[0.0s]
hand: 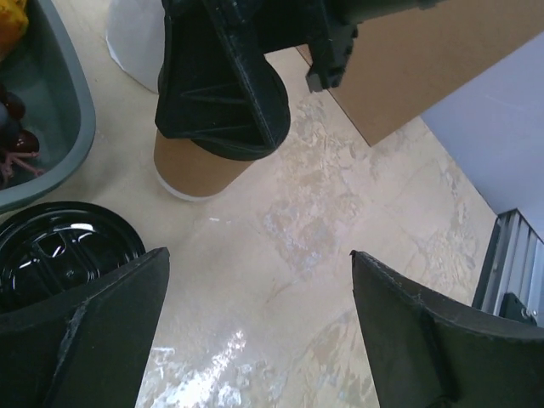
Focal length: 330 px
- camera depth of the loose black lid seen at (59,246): 8.3 inches
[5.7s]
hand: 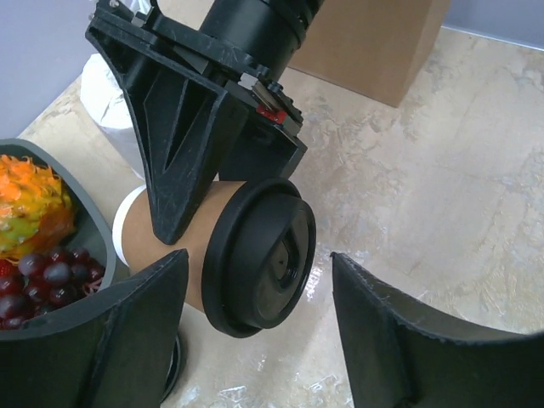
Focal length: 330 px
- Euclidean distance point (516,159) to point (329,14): 10.3 inches
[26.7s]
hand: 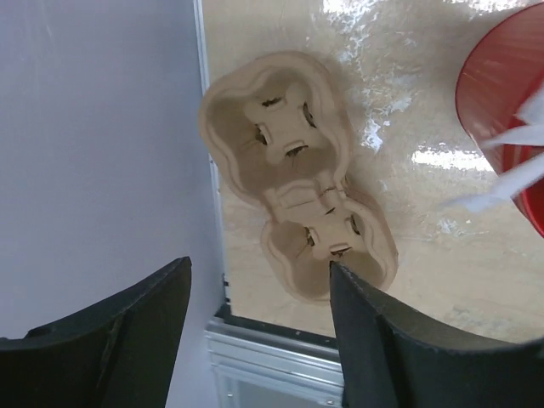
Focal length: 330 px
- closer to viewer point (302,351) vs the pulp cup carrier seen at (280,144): The pulp cup carrier seen at (280,144)
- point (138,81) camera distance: 10.3 inches
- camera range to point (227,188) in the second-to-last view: 6.7 inches
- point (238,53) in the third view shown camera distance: 11.4 inches
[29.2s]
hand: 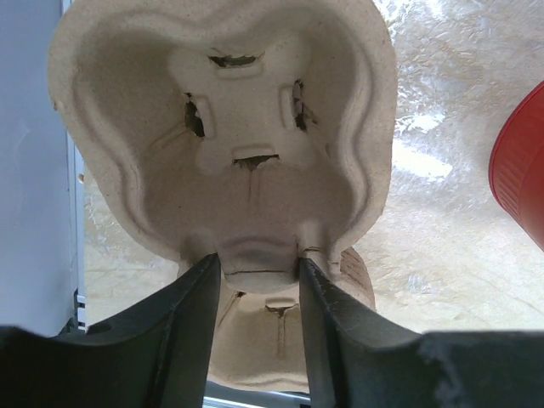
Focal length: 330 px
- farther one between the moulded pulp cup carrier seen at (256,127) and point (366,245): Point (366,245)
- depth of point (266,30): 4.0 inches
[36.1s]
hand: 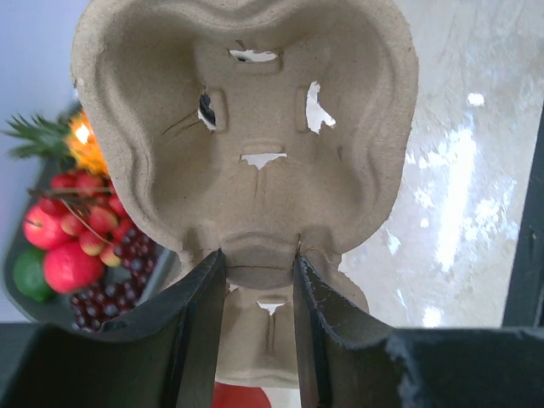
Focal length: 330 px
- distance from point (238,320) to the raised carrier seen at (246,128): 3.6 inches
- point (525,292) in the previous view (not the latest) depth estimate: 9.5 inches
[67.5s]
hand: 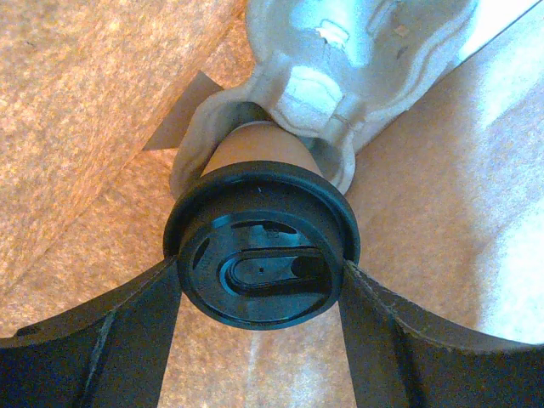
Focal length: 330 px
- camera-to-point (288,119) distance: 8.0 inches
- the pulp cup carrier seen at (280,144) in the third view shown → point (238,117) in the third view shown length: 1.7 inches
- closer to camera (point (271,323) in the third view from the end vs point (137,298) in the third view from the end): Point (271,323) in the third view from the end
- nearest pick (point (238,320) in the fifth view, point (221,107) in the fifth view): Point (221,107) in the fifth view
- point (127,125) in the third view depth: 10.1 inches
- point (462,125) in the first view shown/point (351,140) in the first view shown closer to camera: Point (351,140) in the first view shown
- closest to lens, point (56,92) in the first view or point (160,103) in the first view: Point (160,103) in the first view
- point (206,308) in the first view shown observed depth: 10.7 inches
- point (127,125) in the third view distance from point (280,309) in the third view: 11.1 inches
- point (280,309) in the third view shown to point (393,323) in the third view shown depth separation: 13.6 inches
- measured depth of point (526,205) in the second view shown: 13.4 inches
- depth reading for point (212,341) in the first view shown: 10.4 inches
